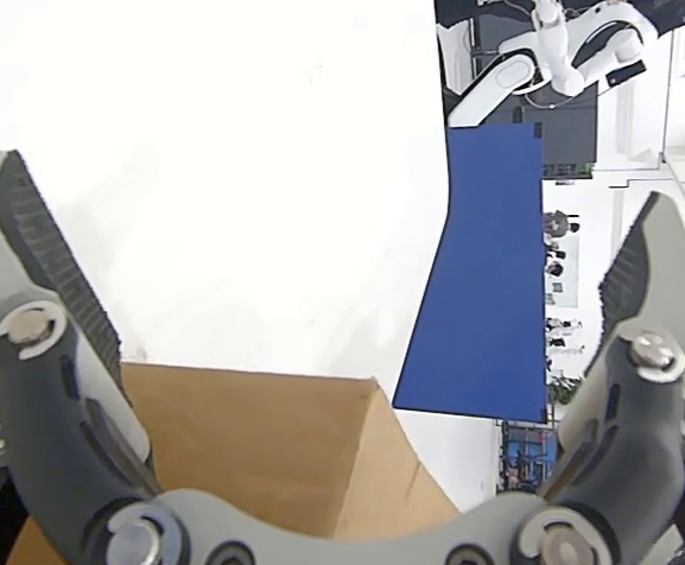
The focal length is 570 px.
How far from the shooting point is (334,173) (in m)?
0.337

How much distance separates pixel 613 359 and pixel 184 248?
148 mm

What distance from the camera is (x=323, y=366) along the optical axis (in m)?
0.333

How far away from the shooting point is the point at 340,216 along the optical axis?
1.145ft

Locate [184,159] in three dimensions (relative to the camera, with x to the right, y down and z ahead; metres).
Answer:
(-0.055, -0.042, 0.193)

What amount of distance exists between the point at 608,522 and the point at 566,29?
2565 millimetres

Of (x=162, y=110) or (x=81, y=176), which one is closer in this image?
(x=81, y=176)

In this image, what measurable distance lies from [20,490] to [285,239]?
0.690 ft

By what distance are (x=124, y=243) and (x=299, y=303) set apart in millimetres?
139

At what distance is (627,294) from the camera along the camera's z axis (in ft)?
0.333

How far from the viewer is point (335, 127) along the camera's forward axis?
13.13 inches

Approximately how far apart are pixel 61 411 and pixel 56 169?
87 millimetres

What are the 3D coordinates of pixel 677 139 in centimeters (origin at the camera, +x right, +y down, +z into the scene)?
(387.4, -161.6, 626.6)

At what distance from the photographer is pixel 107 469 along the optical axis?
7.4cm

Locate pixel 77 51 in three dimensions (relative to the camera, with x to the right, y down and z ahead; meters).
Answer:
(-0.071, -0.060, 0.142)

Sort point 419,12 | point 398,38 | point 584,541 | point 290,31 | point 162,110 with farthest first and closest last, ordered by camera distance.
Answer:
point 419,12, point 398,38, point 290,31, point 162,110, point 584,541

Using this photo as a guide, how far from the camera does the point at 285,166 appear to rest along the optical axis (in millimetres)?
272

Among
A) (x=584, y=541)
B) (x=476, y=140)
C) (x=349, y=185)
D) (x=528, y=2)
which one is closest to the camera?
(x=584, y=541)

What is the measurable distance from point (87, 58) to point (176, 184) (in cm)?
5.3

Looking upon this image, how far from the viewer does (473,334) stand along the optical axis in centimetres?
119.3

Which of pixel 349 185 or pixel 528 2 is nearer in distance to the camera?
pixel 349 185

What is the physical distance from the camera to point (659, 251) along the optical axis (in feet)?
0.334

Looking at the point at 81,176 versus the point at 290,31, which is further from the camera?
the point at 290,31
